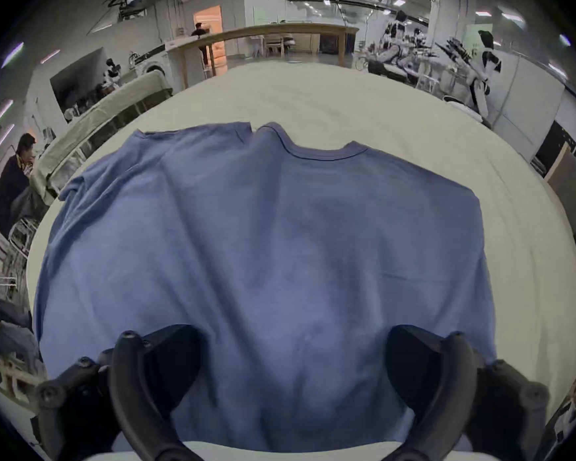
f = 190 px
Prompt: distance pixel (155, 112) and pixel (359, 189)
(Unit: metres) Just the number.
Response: 0.522

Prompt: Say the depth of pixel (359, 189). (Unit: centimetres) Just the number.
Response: 18.3

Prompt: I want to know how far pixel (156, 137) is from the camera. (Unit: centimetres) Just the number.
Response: 21.1

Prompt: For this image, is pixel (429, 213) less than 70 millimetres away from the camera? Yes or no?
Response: no

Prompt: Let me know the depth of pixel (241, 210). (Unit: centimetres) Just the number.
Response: 16.9

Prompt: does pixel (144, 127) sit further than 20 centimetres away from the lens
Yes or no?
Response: yes

